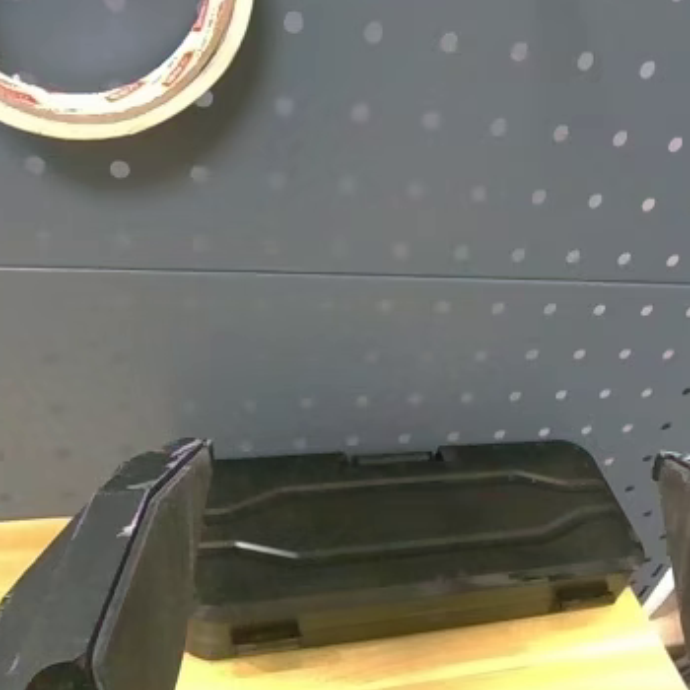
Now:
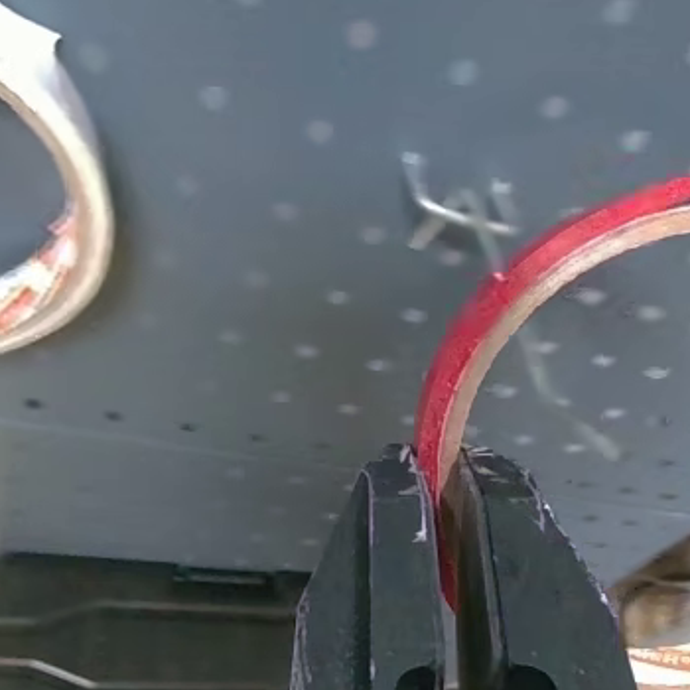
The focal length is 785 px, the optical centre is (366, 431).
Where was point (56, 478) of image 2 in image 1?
[225, 339]
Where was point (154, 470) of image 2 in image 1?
[312, 311]
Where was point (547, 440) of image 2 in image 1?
[672, 203]
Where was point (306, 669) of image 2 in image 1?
on the gripper
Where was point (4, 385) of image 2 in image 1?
[172, 218]
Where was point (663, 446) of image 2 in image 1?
out of view
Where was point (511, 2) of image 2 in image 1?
out of view
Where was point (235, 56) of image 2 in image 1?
out of view
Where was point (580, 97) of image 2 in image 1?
out of view
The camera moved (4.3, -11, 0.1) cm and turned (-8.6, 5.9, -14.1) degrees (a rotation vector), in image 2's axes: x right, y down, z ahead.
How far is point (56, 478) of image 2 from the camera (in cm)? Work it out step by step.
Same point in image 1: (225, 339)
Lens distortion: small
Corrected for the turn = (225, 339) rotated by (8.6, -5.9, 14.1) degrees = (178, 170)
Parallax in y = 170 - 478 = -308 px
Pixels from centre = 170 - 431 = -261 px
Depth = (focal length * move down - pixels from centre * move ahead) / parallax = (785 * (-11) - (-261) * 0.1) / (-308) = (-8635 - (-26.1)) / (-308) = -8608.9 / (-308) = 28.0 cm
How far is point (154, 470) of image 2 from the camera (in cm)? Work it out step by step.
Same point in image 1: (312, 311)
Lens distortion: small
Corrected for the turn = (312, 311) rotated by (8.6, -5.9, 14.1) degrees = (275, 165)
Parallax in y = 165 - 470 = -305 px
Pixels from centre = 165 - 431 = -266 px
Depth = (focal length * move down - pixels from centre * move ahead) / parallax = (785 * (-11) - (-266) * 0.1) / (-305) = (-8635 - (-26.6)) / (-305) = -8608.4 / (-305) = 28.2 cm
